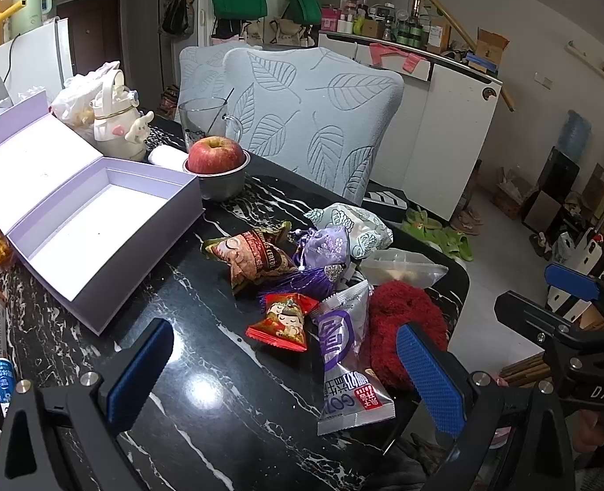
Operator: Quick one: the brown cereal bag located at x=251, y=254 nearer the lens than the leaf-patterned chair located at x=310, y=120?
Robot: Yep.
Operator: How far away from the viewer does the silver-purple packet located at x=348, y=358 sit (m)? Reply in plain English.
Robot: As far as I can tell, the silver-purple packet located at x=348, y=358 is 0.186 metres from the camera.
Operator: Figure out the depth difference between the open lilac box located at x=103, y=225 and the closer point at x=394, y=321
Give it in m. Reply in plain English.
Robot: Along the optical axis, the open lilac box located at x=103, y=225 is offset behind the point at x=394, y=321 by 0.108 metres.
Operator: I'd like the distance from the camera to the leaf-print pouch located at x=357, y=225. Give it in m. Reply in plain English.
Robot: Along the camera's viewing axis, the leaf-print pouch located at x=357, y=225 is 0.300 metres out.
